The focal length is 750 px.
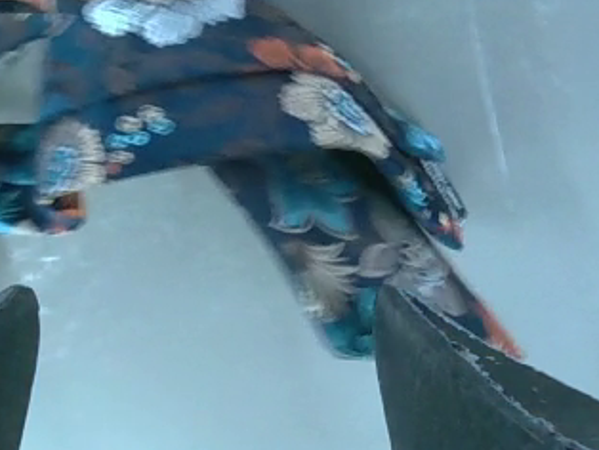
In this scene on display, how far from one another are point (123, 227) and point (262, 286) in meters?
0.05

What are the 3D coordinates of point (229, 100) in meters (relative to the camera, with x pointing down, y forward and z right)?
(-0.022, 0.131, -0.012)

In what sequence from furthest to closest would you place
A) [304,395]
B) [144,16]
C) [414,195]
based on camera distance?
[304,395], [414,195], [144,16]

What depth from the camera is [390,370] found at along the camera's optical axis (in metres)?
0.14

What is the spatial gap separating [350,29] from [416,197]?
0.180 feet

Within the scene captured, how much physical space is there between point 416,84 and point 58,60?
0.10 metres

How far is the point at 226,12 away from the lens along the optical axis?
0.441ft

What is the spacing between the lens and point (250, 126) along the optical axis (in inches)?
5.19

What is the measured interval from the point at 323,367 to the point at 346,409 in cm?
1.7

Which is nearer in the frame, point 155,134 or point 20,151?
point 155,134

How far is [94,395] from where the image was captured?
0.822 ft

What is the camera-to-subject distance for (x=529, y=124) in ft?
0.68

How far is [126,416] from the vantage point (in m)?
0.25

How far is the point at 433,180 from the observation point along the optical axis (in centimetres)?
19.1

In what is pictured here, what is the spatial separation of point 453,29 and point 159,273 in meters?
0.11

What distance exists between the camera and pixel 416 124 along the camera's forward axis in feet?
0.68

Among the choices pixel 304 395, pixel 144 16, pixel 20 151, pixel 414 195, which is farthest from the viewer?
pixel 304 395

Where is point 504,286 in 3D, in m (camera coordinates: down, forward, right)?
(0.018, 0.225, 0.059)

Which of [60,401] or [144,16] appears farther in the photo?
[60,401]

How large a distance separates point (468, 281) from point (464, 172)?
0.111 ft

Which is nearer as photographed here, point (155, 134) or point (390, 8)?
point (155, 134)

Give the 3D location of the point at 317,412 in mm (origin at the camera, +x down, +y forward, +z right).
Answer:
(61, 247, 5)

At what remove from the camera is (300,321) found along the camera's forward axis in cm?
23.3
